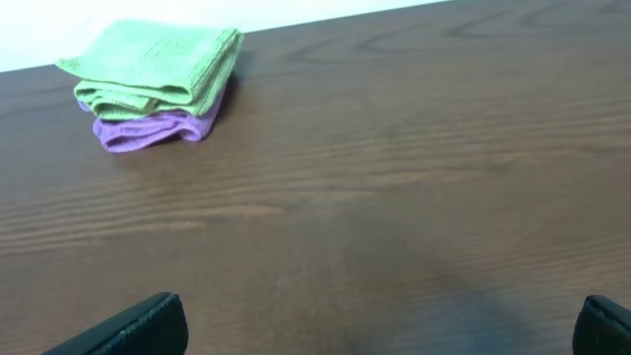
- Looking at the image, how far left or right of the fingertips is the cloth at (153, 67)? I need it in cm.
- Approximately 20.7 centimeters left.
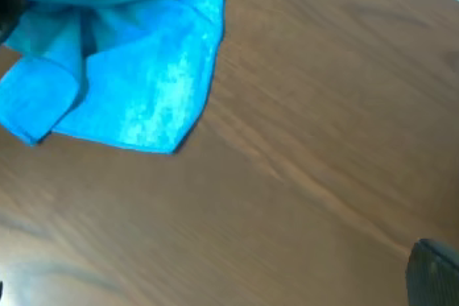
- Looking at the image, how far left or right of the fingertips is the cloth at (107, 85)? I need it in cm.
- Approximately 9.7 centimeters left.
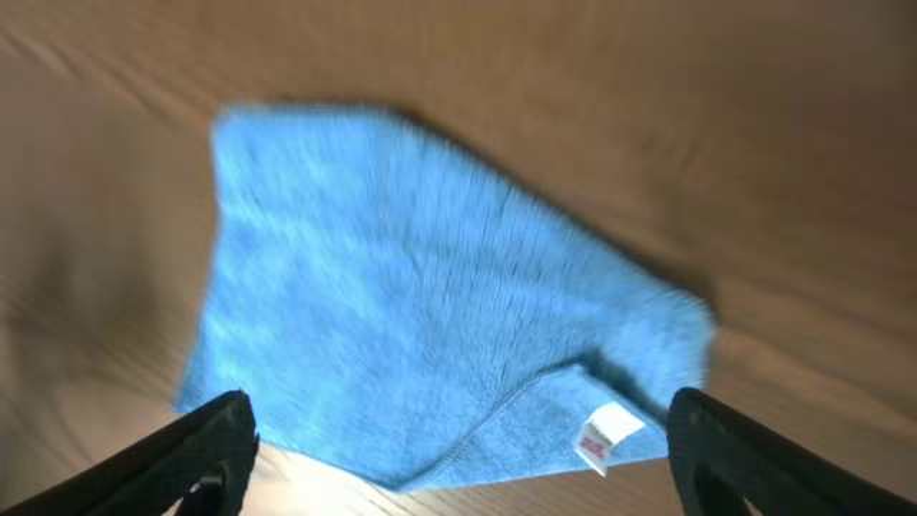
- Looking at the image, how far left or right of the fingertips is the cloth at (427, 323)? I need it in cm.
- Approximately 1.7 centimeters left.
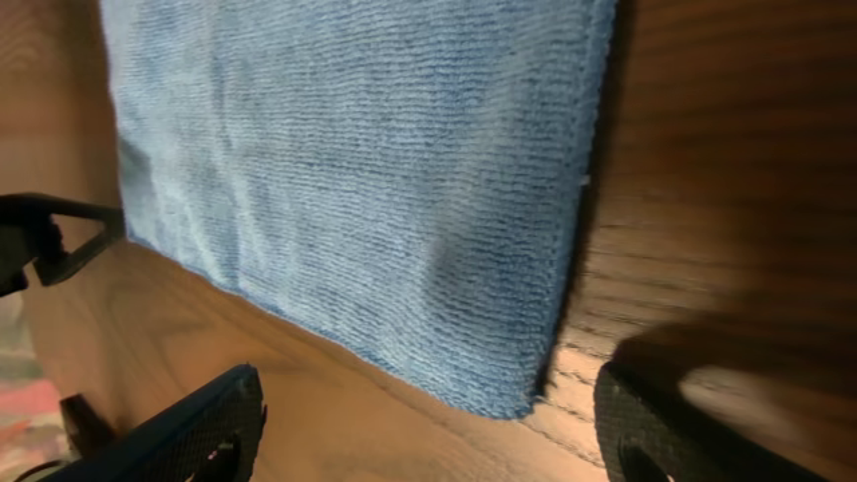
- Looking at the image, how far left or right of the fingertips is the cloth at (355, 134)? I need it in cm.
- Approximately 2.1 centimeters left.
